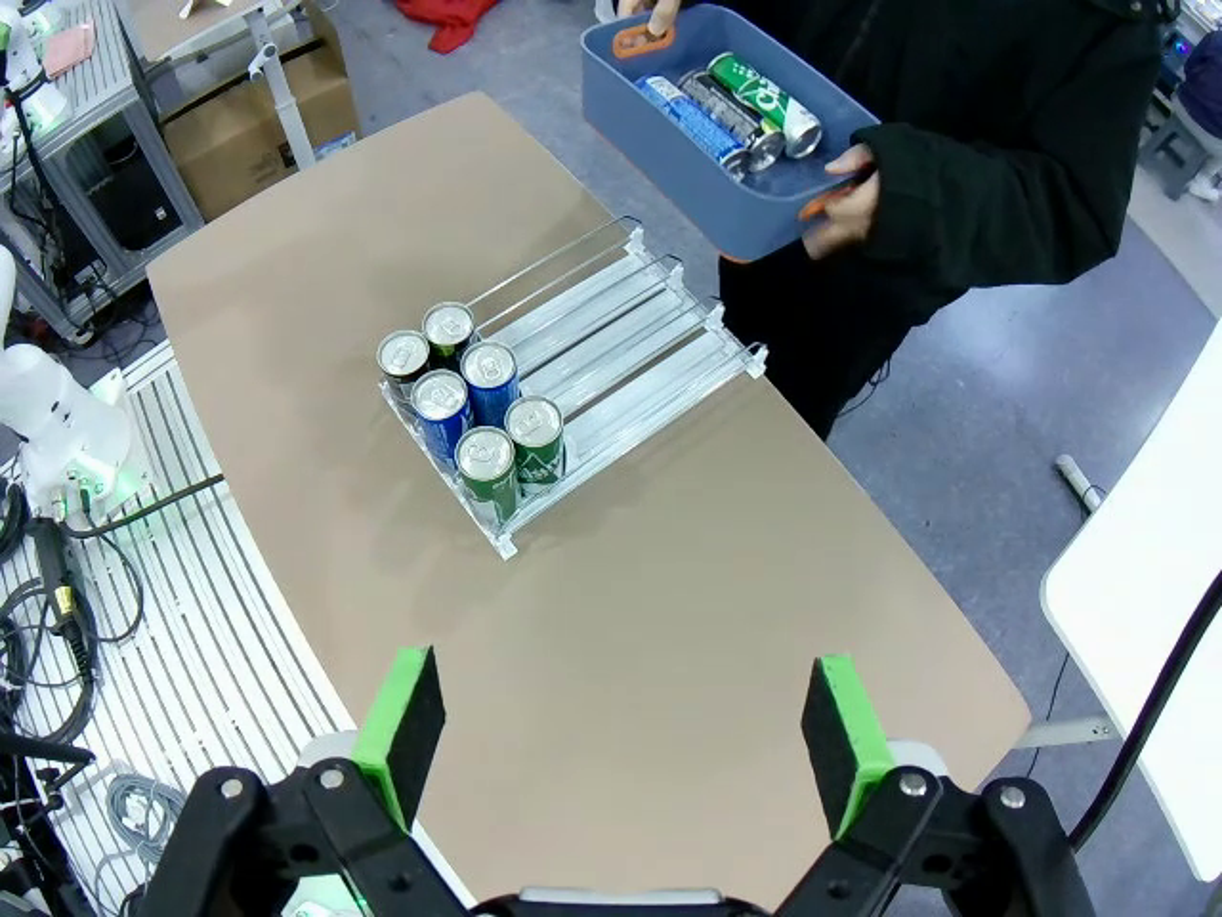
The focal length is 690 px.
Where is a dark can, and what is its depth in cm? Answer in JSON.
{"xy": [447, 323], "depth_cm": 65.6}
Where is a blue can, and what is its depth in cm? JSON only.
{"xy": [440, 396], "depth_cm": 60.5}
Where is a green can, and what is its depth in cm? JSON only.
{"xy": [732, 71], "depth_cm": 60.7}
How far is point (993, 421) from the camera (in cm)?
187.5
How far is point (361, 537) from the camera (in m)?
0.698
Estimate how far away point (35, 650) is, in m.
0.727
